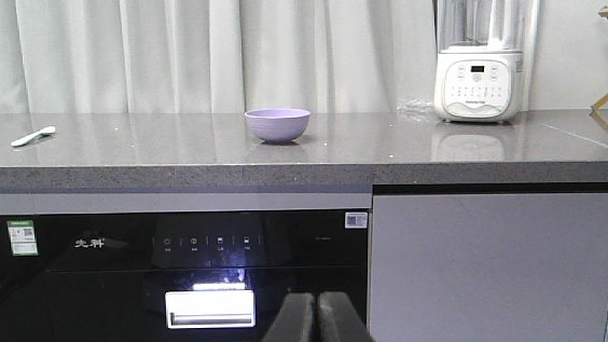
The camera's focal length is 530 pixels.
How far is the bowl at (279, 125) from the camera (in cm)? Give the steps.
Real size ≈ 11.6 cm
Edges: (248, 125), (306, 125)
Size in pixels = 306 − 248 = 58 px
Depth = focal length × real size ÷ size in pixels = 530 × 11.6 ÷ 58 = 106.0 cm
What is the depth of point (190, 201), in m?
0.941
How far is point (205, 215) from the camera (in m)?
0.955
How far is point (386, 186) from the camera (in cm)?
94.7
